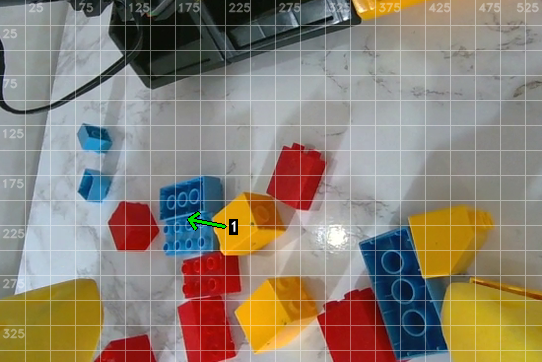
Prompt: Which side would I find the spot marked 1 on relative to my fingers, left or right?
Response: Left, I think.

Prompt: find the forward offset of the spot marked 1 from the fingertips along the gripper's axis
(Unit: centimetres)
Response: I'd say 20.5 cm.

